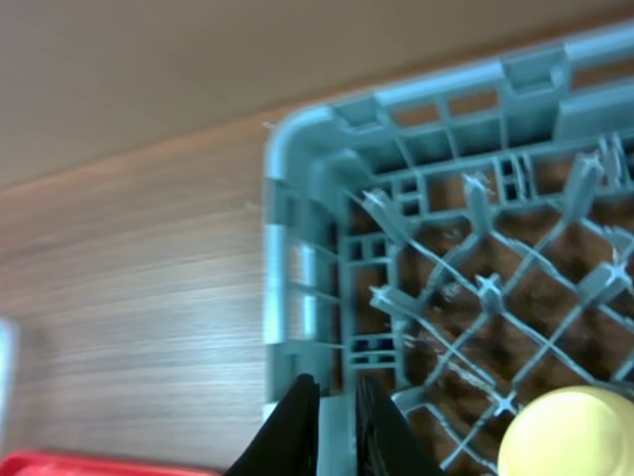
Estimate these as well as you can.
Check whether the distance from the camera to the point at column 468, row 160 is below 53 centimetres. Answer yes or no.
Yes.

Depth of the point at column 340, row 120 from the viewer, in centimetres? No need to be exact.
26

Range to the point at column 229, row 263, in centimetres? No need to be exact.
38

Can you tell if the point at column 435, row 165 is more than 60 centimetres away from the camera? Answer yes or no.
No.

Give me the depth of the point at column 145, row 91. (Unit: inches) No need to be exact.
15

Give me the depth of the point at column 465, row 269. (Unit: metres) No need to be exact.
0.29

